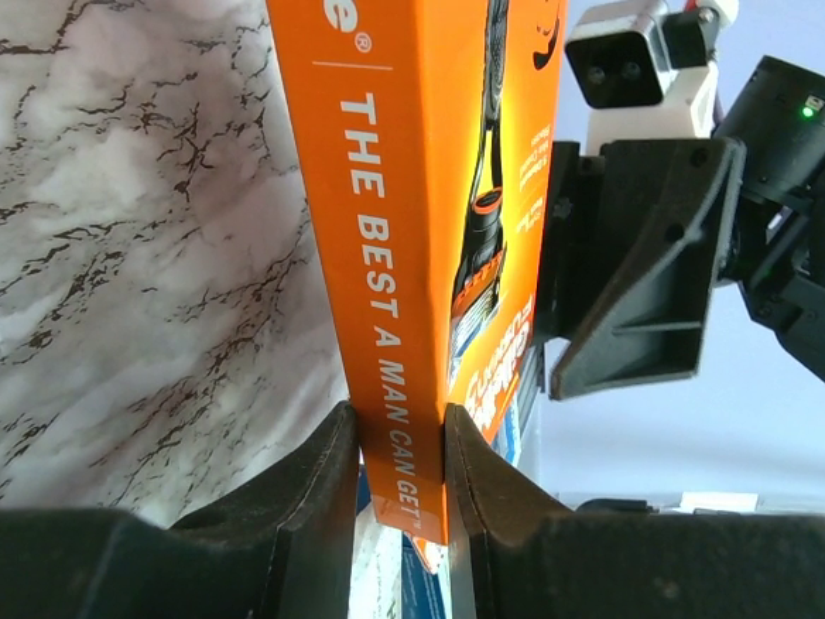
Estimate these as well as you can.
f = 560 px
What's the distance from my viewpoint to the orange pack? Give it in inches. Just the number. 3.2
